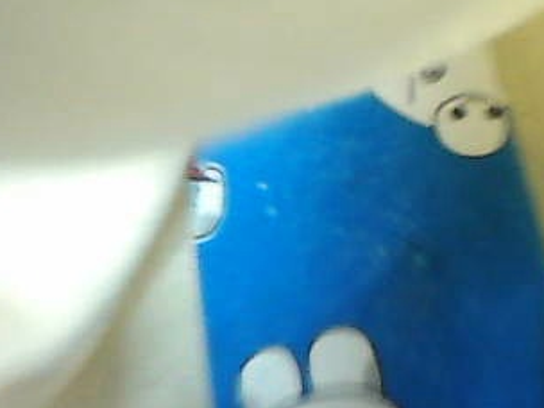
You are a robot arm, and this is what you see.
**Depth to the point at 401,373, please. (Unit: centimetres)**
The point at 401,373 sits about 14.3 centimetres away.

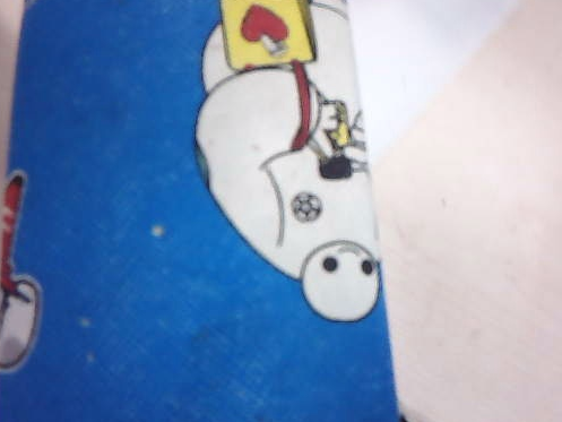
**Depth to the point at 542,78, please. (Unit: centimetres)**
The point at 542,78 sits about 34.1 centimetres away.

